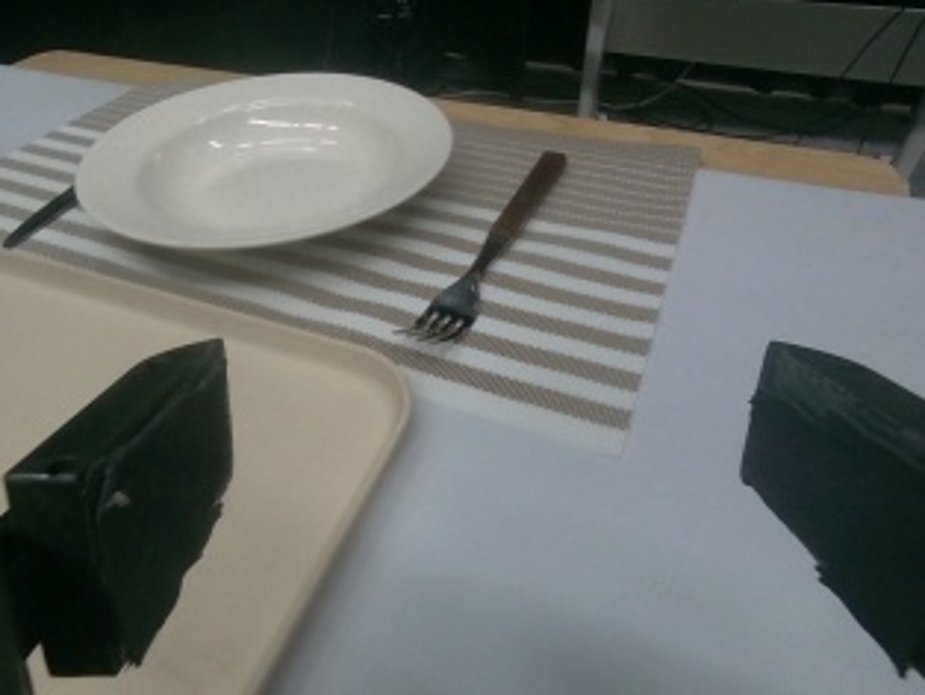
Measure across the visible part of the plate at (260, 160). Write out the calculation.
Physical span ~ 20.8 cm
Edge pixels: (81, 197), (448, 124)
Apparent span = sqrt((448 - 81)**2 + (197 - 124)**2) = 374 px
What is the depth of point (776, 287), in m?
0.314
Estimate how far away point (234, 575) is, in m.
0.211
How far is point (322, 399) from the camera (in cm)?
26.7
